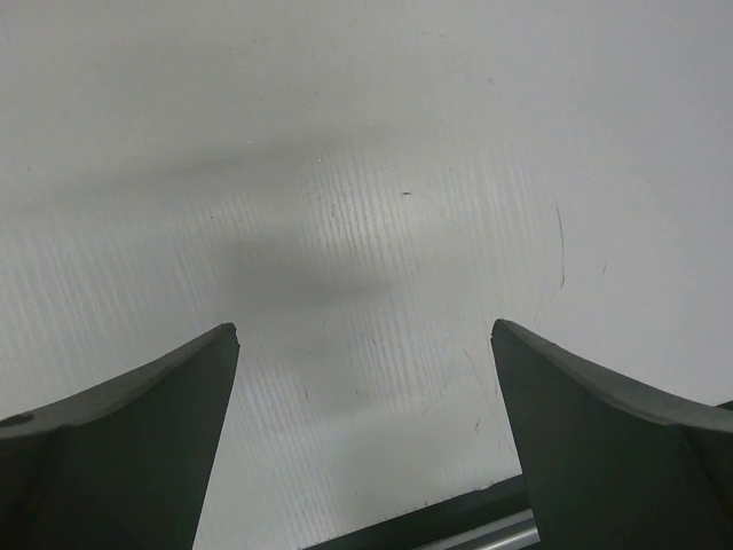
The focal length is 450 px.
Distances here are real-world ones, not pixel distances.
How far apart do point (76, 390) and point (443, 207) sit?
21.0cm

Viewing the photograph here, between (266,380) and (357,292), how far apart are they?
6.7 centimetres

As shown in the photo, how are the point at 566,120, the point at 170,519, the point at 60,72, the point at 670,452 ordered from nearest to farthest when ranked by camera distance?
1. the point at 670,452
2. the point at 170,519
3. the point at 60,72
4. the point at 566,120

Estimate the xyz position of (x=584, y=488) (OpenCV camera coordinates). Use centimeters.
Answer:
(4.3, 4.1, 8.8)

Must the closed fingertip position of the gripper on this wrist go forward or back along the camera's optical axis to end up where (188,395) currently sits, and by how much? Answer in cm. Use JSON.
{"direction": "back", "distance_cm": 4.0}

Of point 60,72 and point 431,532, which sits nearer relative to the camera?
point 60,72

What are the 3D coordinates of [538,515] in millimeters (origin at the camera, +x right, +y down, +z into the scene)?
(44, 59, 113)

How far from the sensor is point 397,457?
25.5 cm

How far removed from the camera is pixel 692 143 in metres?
0.26

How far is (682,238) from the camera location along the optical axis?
10.65 inches

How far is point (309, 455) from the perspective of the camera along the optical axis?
0.25 m

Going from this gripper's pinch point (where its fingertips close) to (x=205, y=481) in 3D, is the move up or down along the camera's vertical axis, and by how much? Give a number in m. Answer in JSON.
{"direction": "down", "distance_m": 0.037}

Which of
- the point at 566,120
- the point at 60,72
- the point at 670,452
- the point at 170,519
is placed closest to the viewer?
the point at 670,452

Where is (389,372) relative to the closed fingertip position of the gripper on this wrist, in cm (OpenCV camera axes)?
(1.4, 3.3, 9.9)

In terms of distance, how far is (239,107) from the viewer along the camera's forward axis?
21.8cm

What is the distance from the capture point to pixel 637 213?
263mm

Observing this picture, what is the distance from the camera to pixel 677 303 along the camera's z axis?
276 millimetres

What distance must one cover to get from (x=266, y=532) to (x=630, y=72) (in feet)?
1.08

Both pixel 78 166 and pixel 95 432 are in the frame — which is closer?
pixel 95 432

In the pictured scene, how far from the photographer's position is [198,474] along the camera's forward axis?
116 millimetres

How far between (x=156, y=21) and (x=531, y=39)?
19.1 cm

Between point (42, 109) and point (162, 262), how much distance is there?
0.09 m

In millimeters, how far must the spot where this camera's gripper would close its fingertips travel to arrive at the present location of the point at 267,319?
97

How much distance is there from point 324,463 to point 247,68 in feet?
0.69

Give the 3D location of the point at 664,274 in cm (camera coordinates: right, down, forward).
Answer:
(18.2, -0.4, 27.1)

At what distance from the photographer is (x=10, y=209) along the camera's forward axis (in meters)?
0.21

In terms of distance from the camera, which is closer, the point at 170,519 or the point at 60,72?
the point at 170,519
